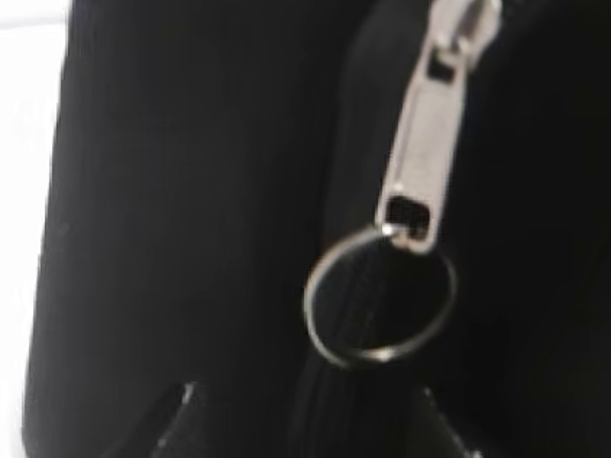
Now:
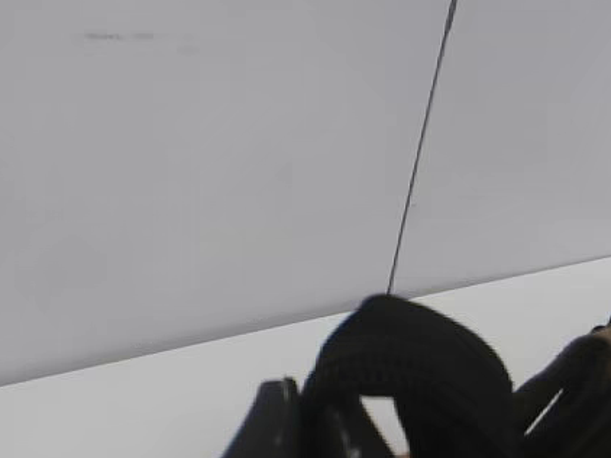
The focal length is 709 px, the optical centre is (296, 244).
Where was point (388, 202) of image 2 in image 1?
out of view
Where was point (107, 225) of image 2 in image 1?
out of view
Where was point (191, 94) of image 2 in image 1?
out of view
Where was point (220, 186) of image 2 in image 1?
out of view
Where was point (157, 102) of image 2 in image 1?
out of view
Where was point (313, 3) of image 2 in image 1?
out of view
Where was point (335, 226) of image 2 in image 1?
out of view
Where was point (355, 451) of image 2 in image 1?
on the gripper
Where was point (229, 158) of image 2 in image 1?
out of view
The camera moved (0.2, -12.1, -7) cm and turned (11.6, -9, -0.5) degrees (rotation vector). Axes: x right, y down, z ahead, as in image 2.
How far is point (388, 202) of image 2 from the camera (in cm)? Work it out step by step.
Same point in image 1: out of view, so can't triangulate
Estimated depth ≈ 63.5 cm
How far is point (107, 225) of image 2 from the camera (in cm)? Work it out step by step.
Same point in image 1: out of view, so can't triangulate
Estimated depth ≈ 51.1 cm
